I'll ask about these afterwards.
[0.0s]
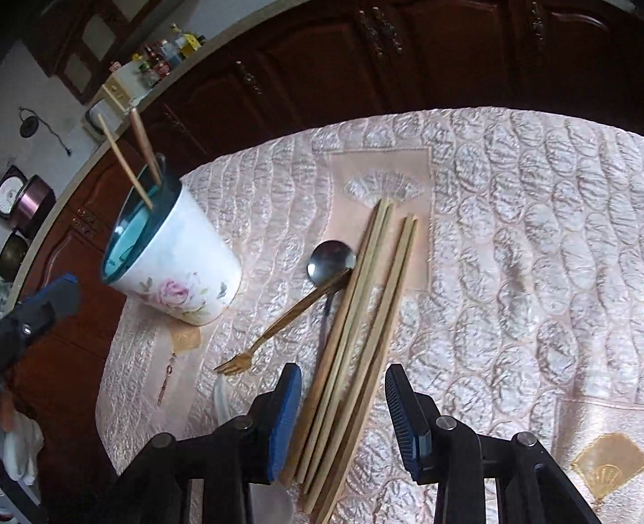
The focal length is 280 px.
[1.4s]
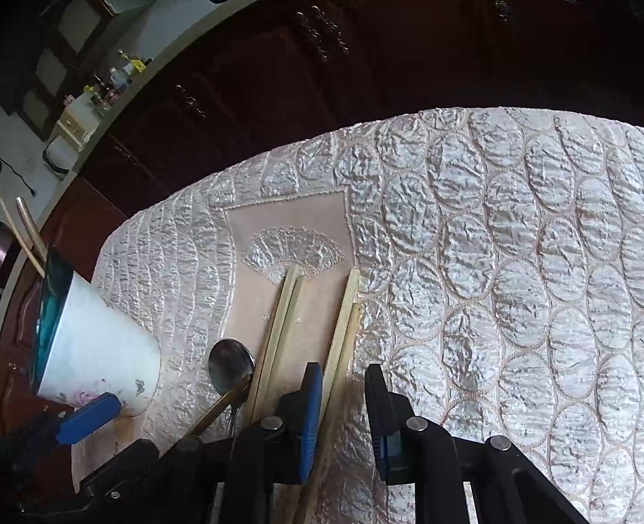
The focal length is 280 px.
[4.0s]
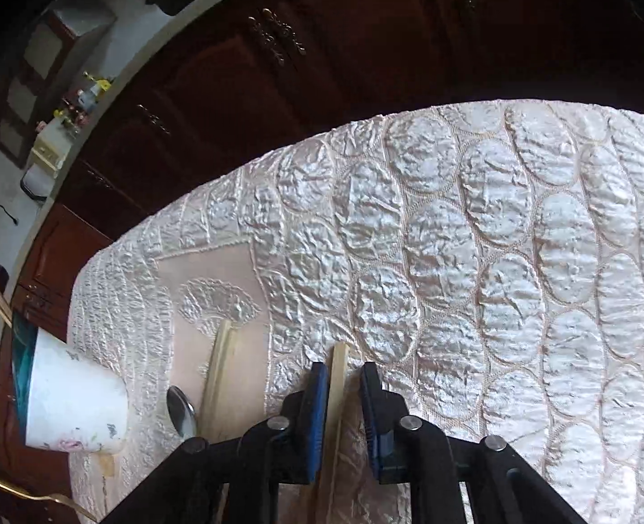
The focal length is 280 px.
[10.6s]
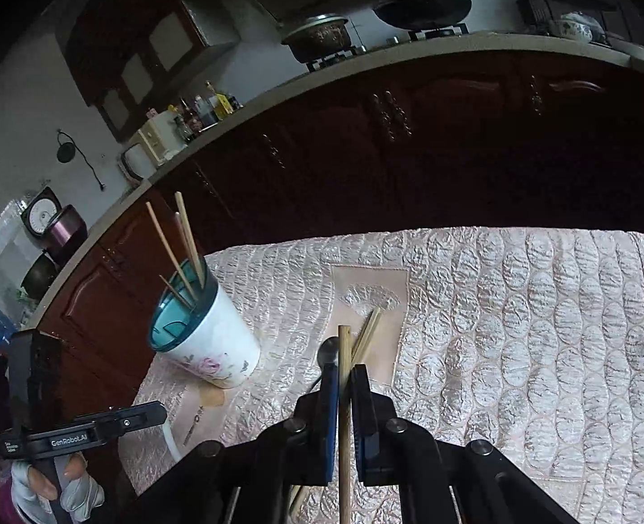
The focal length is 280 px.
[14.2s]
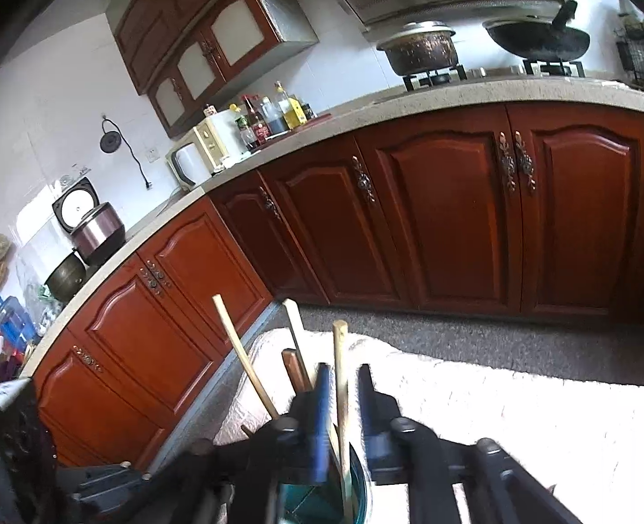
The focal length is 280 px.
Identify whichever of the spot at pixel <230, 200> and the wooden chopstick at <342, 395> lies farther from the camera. spot at pixel <230, 200>
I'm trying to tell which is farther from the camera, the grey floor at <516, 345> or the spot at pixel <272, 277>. spot at pixel <272, 277>
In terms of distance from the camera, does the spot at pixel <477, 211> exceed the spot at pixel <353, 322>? no
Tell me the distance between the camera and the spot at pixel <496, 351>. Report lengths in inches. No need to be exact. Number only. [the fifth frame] 29
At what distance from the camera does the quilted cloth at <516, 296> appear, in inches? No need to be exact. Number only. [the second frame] 4
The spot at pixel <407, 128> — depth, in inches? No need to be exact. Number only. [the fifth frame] 24
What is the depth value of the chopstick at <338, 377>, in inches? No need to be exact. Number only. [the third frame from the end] 5
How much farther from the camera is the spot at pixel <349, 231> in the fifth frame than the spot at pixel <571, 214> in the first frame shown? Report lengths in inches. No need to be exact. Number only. 30
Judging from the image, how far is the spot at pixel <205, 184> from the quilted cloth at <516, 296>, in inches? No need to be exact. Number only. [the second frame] 9
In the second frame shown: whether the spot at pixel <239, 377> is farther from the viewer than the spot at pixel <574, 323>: yes
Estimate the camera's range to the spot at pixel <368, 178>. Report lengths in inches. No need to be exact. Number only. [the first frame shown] 10
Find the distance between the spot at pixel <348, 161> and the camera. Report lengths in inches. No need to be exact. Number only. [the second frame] 6
